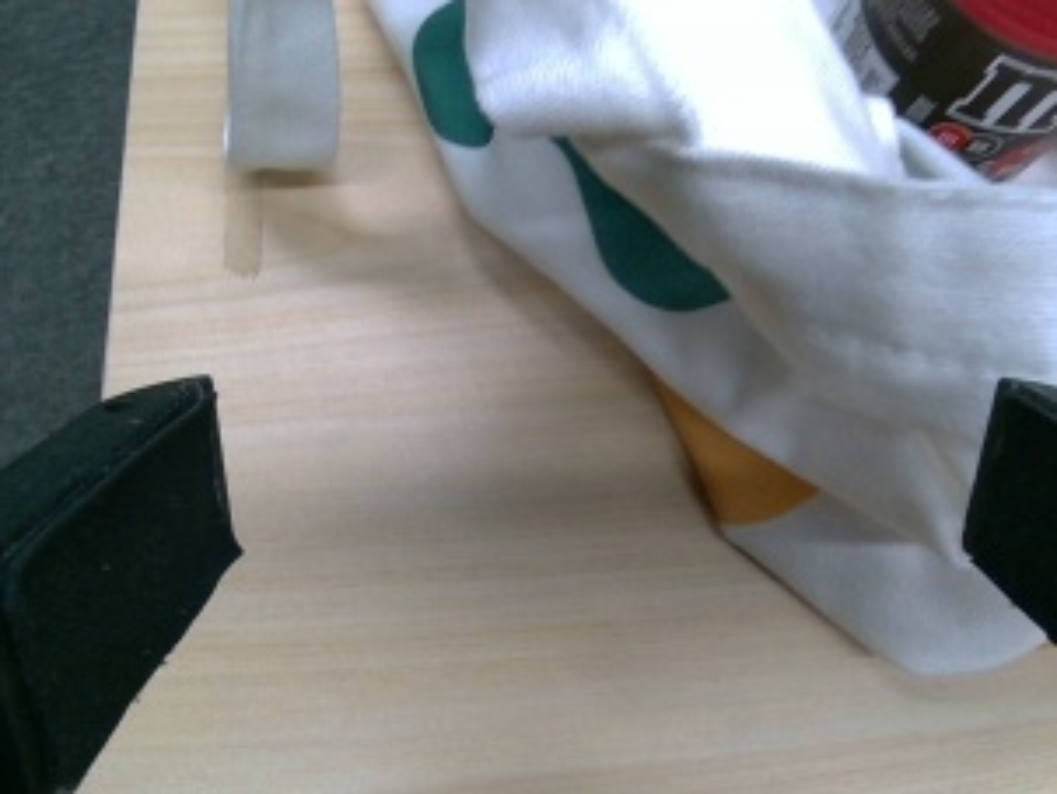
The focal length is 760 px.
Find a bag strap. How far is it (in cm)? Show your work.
Location: (281, 71)
Edges: (229, 75), (337, 75)
Span in the image = 337 - 229 = 108 px
True span ≈ 2.2 cm
Depth = focal length * true span / span in the image = 760 * 2.2 / 108 = 15.5 cm
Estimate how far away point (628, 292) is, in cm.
16.3
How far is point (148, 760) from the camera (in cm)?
15.8
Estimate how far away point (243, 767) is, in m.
0.158
